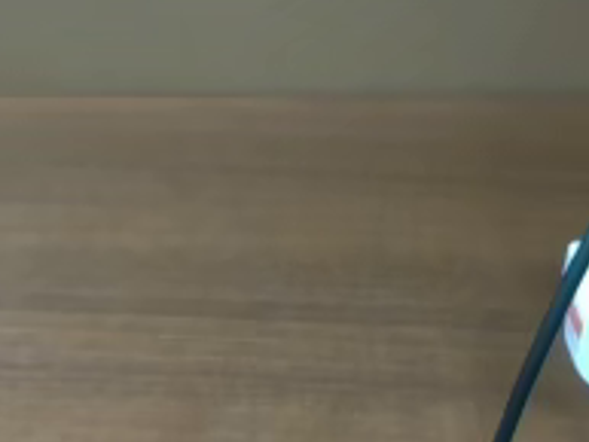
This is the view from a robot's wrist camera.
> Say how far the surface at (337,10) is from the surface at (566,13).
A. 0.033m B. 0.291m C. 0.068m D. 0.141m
D
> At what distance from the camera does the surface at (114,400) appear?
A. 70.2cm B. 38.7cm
B
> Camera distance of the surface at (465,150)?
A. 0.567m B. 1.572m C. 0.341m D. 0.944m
A
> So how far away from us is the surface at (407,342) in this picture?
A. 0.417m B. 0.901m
A
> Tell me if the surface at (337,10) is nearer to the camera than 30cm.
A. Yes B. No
B
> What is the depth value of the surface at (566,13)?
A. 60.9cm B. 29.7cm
A
